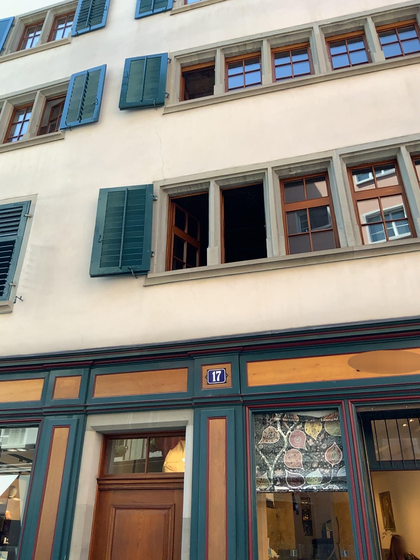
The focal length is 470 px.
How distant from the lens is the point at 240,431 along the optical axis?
455 cm

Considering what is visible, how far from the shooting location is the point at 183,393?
4852 millimetres

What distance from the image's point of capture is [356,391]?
439 cm

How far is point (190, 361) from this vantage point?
4.93m

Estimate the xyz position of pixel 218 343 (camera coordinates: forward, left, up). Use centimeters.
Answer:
(488, -8, -68)

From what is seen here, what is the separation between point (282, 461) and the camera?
443 centimetres

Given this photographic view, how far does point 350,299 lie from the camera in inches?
189

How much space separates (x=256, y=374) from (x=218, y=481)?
3.49ft

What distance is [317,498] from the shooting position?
13.9ft

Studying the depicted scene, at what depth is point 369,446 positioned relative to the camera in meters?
4.20

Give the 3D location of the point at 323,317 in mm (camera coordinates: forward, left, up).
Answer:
(4844, -1169, -400)

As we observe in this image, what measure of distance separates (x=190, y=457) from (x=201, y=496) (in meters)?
0.38

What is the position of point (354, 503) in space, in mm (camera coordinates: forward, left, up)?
(3990, -1224, -1915)

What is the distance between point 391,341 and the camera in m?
4.45
